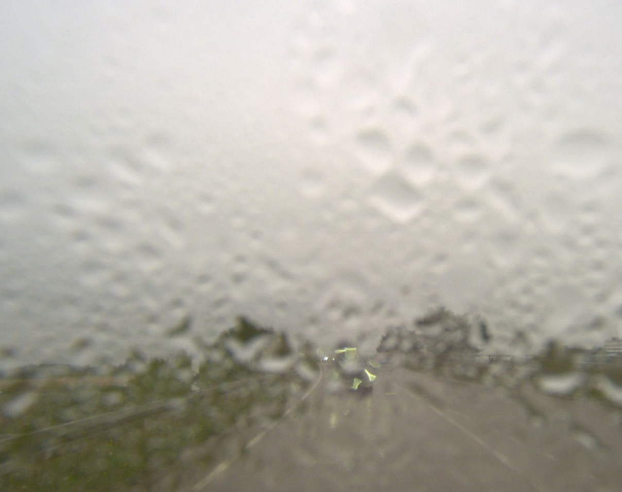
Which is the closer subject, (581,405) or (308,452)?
(308,452)

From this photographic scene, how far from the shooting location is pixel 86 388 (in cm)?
2367

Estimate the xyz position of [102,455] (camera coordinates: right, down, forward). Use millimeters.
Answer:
(-2421, 2408, 5357)

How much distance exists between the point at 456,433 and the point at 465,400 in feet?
20.2

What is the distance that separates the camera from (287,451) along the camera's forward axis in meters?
7.62

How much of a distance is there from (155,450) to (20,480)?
7.46ft

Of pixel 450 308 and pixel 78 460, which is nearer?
pixel 78 460

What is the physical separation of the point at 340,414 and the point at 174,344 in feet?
16.8

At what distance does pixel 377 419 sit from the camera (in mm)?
10547

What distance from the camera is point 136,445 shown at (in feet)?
20.5

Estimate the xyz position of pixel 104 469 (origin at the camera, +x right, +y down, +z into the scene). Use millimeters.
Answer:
(-2328, 2491, 5158)

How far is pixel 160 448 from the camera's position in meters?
6.79

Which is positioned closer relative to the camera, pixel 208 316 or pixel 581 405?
pixel 208 316

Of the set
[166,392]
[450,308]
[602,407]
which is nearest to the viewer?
[602,407]

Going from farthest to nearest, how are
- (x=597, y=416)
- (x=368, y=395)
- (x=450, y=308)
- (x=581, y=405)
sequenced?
(x=450, y=308), (x=368, y=395), (x=581, y=405), (x=597, y=416)

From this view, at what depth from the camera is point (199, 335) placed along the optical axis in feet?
28.4

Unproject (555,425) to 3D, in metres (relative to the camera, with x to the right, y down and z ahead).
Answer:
(5.25, 3.72, 8.99)

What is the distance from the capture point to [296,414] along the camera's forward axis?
38.9 ft

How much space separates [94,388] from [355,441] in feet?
63.9

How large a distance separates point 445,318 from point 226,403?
4938 centimetres

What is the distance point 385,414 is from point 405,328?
210 feet

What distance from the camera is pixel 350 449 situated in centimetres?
737

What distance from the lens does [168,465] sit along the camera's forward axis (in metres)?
5.87
